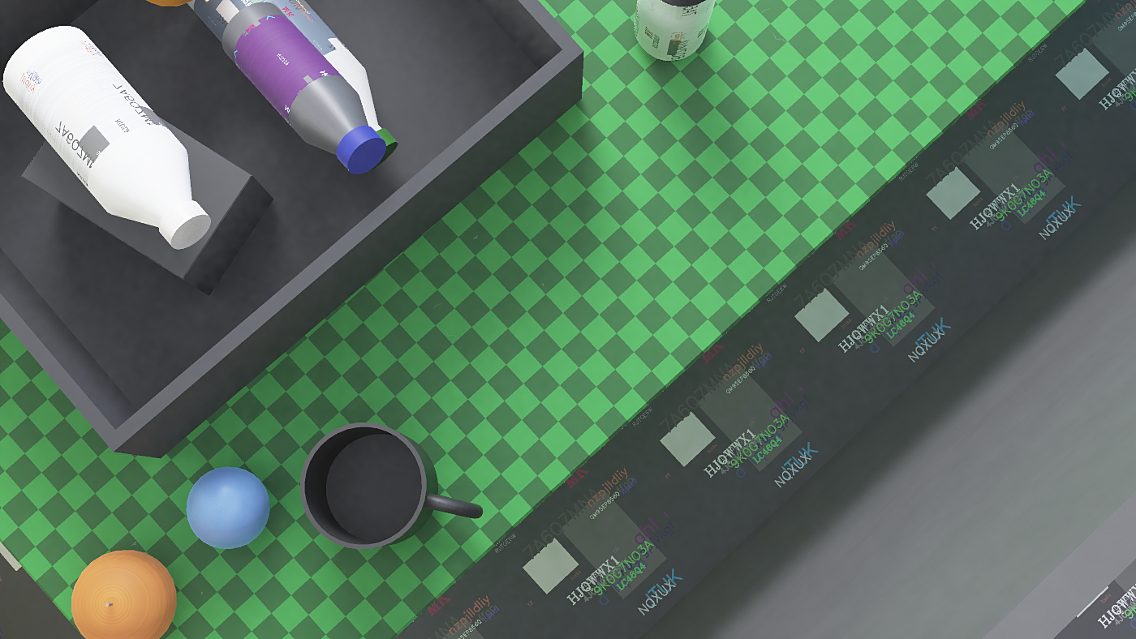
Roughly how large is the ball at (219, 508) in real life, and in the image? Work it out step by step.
Physical size ≈ 5.5 cm
Edge pixels: (187, 508), (269, 508)
Size in pixels = 269 − 187 = 82 px
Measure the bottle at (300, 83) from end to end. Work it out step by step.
Physical size ≈ 14.3 cm
Edge pixels: (236, 13), (375, 165)
Size in pixels = √((375 − 236)² + (165 − 13)²) = 206 px
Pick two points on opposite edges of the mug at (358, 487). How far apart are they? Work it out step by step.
Physical size ≈ 8.9 cm
Edge pixels: (302, 505), (432, 465)
Size in pixels = √((432 − 302)² + (505 − 465)²) = 136 px
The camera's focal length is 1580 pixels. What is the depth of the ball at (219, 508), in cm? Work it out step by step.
Distance = focal length × physical size ÷ size in pixels = 1580 × 5.5 ÷ 82 = 106.0 cm
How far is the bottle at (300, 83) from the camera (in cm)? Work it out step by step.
Distance = focal length × physical size ÷ size in pixels = 1580 × 14.3 ÷ 206 = 109.7 cm
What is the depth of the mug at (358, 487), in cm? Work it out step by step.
Distance = focal length × physical size ÷ size in pixels = 1580 × 8.9 ÷ 136 = 103.4 cm
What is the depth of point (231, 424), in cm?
112.7
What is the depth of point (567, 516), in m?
1.743
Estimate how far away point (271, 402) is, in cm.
112.9
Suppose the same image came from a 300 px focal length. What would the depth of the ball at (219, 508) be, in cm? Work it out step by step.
Distance = focal length × physical size ÷ size in pixels = 300 × 5.5 ÷ 82 = 20.1 cm
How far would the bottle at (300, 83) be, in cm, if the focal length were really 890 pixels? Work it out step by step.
Distance = focal length × physical size ÷ size in pixels = 890 × 14.3 ÷ 206 = 61.8 cm
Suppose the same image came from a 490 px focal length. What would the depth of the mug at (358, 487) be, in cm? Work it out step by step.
Distance = focal length × physical size ÷ size in pixels = 490 × 8.9 ÷ 136 = 32.1 cm
